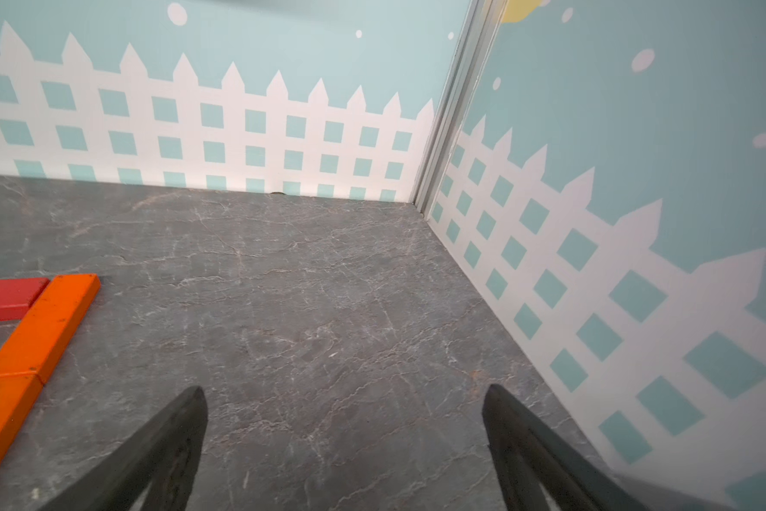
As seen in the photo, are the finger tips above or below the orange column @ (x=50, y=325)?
below

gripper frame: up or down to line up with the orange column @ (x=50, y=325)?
down

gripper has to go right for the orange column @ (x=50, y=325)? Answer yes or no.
no

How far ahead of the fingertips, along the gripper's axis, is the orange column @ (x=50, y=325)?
9.7 cm

